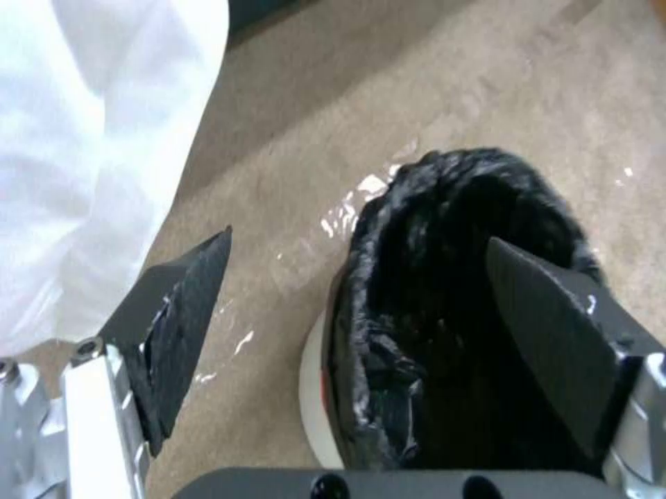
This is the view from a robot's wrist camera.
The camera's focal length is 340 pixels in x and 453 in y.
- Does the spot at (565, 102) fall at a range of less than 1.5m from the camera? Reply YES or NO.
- YES
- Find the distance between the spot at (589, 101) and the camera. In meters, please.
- Somewhere near 0.840m.
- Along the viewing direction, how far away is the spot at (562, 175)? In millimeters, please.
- It's roughly 747mm from the lens.
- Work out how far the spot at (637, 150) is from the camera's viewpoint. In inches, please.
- Roughly 33.4in from the viewpoint.
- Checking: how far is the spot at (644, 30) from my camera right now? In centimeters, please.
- Estimated at 100.1cm.
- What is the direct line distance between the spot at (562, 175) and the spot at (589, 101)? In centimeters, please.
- My estimate is 22.1cm.
